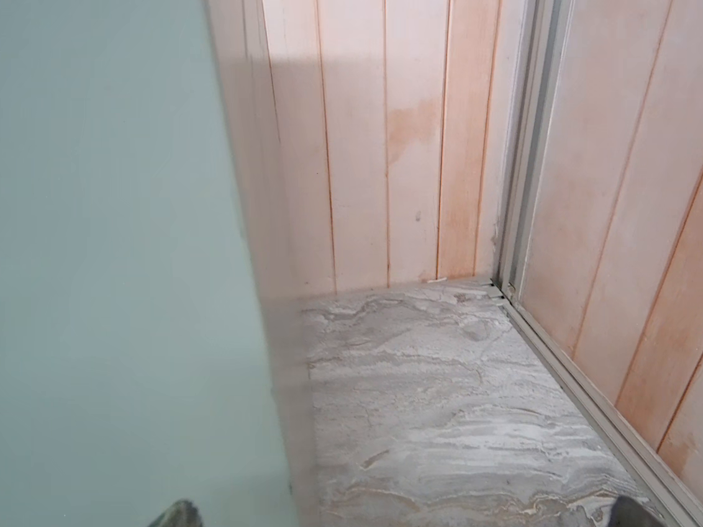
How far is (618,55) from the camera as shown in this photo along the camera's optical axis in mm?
356

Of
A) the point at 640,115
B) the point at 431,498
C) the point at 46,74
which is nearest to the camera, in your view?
the point at 46,74

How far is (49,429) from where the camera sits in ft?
0.348

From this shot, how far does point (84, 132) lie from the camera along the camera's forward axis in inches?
3.14

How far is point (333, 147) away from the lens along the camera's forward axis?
47.4cm

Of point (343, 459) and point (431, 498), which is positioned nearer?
point (431, 498)

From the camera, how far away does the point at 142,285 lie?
93 mm

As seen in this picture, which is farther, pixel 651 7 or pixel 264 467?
pixel 651 7

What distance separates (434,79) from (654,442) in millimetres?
405

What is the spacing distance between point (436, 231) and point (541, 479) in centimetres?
31.1

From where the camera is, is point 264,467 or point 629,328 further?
point 629,328

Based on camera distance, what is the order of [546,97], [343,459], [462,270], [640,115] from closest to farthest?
[343,459] → [640,115] → [546,97] → [462,270]

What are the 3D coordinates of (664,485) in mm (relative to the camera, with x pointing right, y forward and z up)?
(263, 313, -174)

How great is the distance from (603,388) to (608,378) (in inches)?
0.58

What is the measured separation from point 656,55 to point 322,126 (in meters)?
0.314

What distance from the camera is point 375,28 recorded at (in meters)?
0.431

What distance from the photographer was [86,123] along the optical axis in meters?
0.079

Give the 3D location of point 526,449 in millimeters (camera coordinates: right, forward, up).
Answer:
(136, 304, -135)

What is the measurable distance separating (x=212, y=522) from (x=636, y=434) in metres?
0.396

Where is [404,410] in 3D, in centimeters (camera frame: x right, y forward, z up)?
(4.6, 34.7, -11.8)

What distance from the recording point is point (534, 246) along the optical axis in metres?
0.510

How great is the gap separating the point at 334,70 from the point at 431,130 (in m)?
0.122

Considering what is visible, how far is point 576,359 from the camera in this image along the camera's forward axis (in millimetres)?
447
